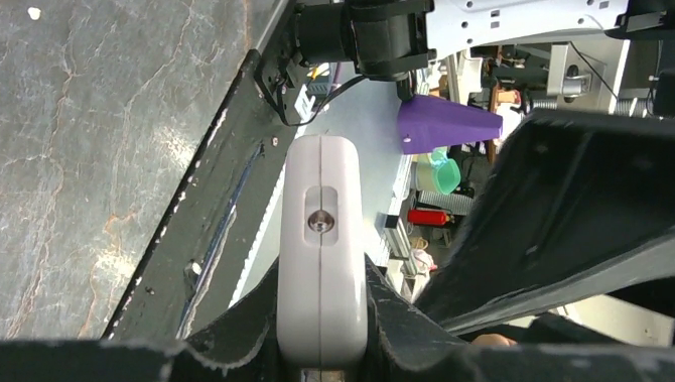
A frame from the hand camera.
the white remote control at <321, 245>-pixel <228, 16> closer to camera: the white remote control at <321, 245>
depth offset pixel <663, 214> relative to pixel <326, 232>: 0.038 m
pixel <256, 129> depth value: 0.438 m
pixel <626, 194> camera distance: 0.129 m
